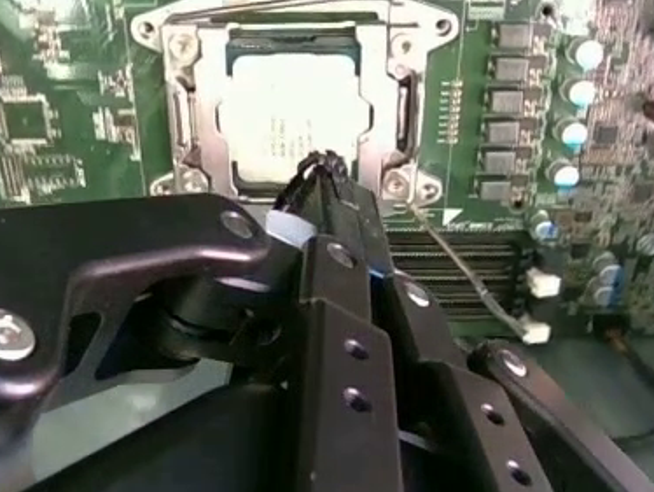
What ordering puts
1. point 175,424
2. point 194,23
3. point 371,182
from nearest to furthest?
point 175,424 → point 194,23 → point 371,182

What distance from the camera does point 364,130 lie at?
9.14 inches

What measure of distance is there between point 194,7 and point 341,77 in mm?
51

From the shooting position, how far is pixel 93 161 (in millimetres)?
242

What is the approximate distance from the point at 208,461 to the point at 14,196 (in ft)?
0.672

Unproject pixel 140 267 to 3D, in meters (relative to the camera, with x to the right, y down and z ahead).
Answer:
(-0.026, 0.003, 0.096)

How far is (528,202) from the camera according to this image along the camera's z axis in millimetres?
253

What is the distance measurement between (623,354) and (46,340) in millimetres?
241

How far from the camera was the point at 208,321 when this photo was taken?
0.363ft

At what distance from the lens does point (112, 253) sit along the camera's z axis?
9.3cm

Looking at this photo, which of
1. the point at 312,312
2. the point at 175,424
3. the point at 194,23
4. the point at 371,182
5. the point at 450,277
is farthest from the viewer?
the point at 450,277

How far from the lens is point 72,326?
9.3 cm

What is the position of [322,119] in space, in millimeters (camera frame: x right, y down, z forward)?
(-2, -41, 229)

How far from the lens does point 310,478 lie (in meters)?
0.069

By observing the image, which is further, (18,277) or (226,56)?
(226,56)

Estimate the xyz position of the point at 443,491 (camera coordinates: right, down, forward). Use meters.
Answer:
(0.015, 0.031, 0.088)

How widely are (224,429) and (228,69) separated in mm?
163

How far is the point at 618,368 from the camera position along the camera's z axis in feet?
0.869

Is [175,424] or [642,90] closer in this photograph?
[175,424]

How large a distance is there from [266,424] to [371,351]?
0.81 inches

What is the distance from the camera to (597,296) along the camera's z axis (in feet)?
0.865

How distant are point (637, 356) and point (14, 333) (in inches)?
9.39

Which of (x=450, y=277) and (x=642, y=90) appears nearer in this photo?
(x=642, y=90)
